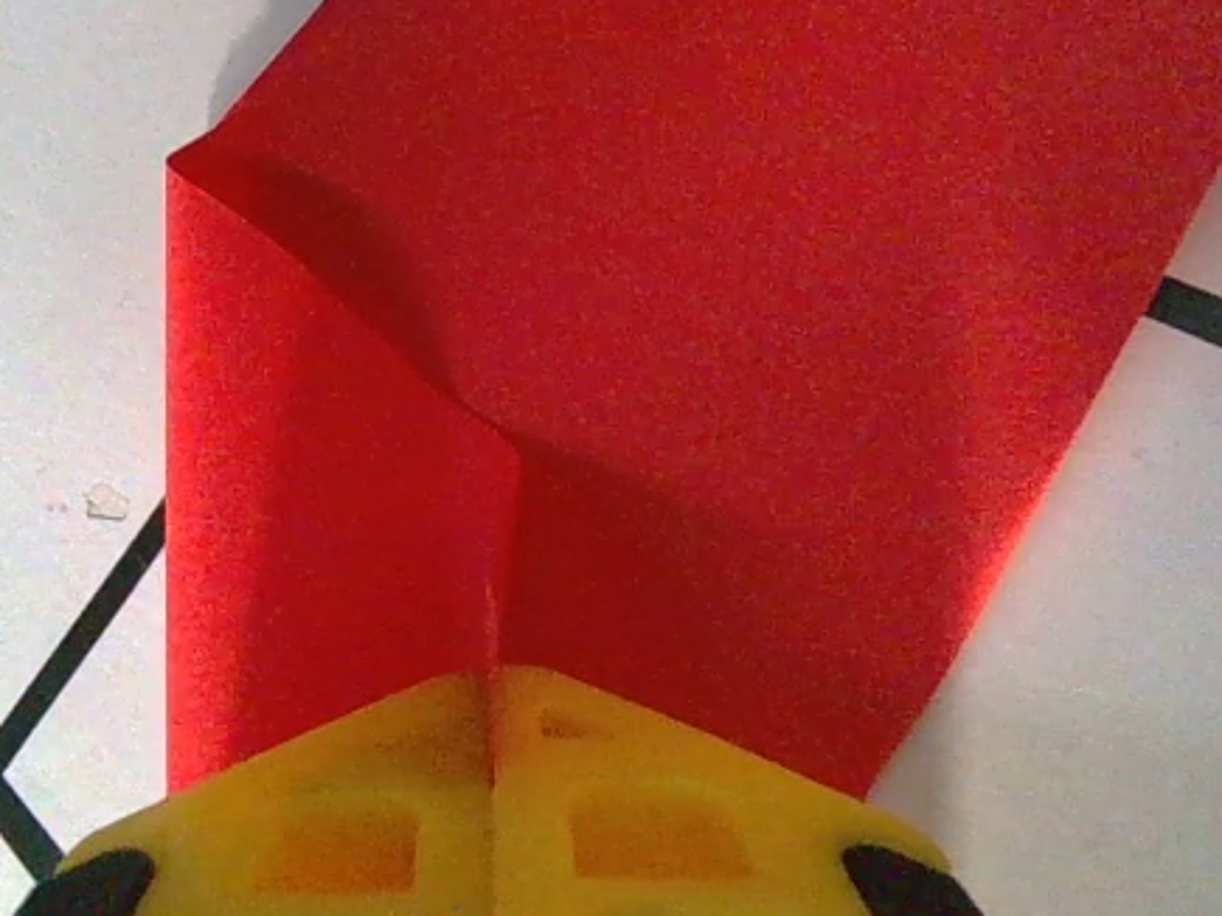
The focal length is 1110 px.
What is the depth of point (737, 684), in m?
0.09
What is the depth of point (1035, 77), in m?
0.10
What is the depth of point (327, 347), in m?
0.12
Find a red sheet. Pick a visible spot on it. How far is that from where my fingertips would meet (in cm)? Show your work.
Where the fingertips would meet: at (487, 733), depth ≈ 9.3 cm
Red sheet: at (672, 290), depth ≈ 10.4 cm
Ahead = object depth − fingertip depth = 10.4 − 9.3 = 1.1 cm
Right of the fingertips ≈ 1.8 cm
Down from the fingertips ≈ -3.7 cm
Distance = √(ahead² + right² + down²) = √(1.1² + 1.8² + (-3.7)²) = 4.3 cm
